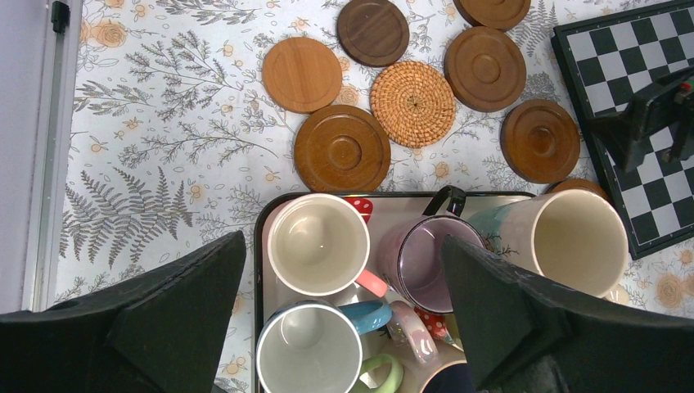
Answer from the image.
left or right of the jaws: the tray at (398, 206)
right
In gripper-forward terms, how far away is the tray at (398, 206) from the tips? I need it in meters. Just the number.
0.173
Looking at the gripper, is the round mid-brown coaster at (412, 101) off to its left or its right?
right
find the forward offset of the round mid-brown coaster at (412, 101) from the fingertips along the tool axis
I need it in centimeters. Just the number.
28.1
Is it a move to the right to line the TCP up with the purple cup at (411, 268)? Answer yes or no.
Yes.
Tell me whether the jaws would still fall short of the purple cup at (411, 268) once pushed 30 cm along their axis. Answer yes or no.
No.
